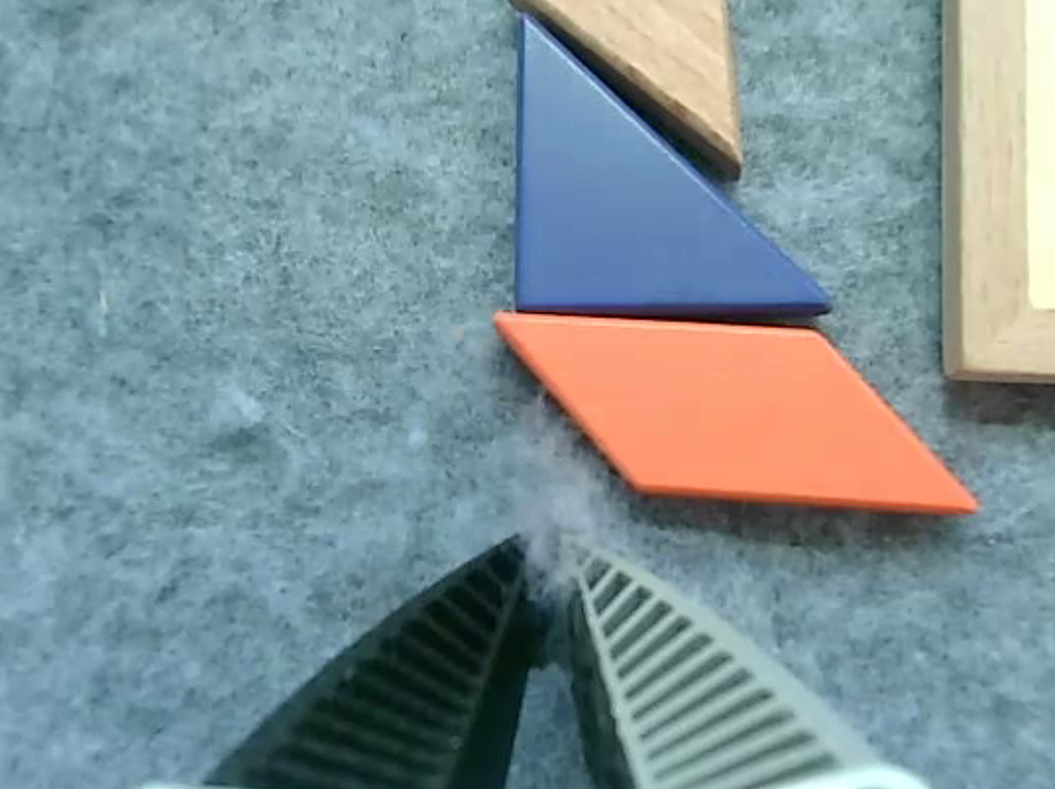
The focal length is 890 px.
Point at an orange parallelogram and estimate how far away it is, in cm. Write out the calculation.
Position in the image: (733, 417)
Edge pixels: (730, 498), (742, 326)
Size in pixels = √((742 − 730)² + (498 − 326)²) = 172 px
True size ≈ 2.5 cm
Depth = focal length × true size ÷ size in pixels = 890 × 2.5 ÷ 172 = 12.9 cm
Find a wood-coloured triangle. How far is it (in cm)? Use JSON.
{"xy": [655, 34], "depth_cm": 13.3}
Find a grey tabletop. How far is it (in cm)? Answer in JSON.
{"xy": [213, 326], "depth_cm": 14.1}
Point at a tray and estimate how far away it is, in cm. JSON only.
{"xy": [985, 150], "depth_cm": 13.0}
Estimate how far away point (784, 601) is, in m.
0.131
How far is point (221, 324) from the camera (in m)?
0.141
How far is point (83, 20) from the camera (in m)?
0.148
